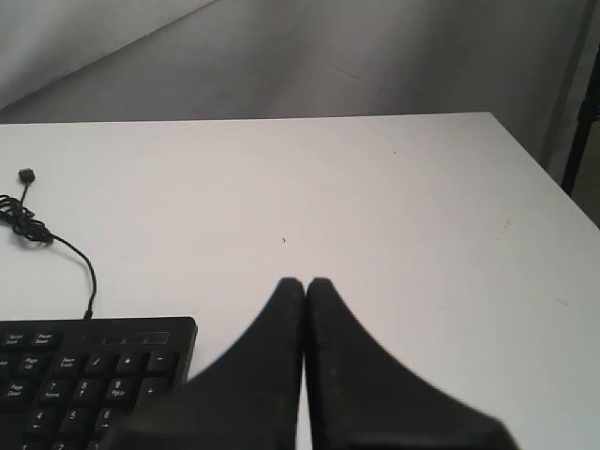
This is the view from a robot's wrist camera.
**Question:** How big a vertical shift, in the gripper frame, aims the gripper at the keyboard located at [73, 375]?
A) up 0.12 metres B) down 0.12 metres
**Answer:** B) down 0.12 metres

**Question:** Depth to the keyboard, please.
A) 0.53 metres B) 0.15 metres C) 0.08 metres D) 0.28 metres
**Answer:** D) 0.28 metres

**Question:** distance left right from fingers to the keyboard?
A) right 0.14 metres B) left 0.14 metres
**Answer:** B) left 0.14 metres

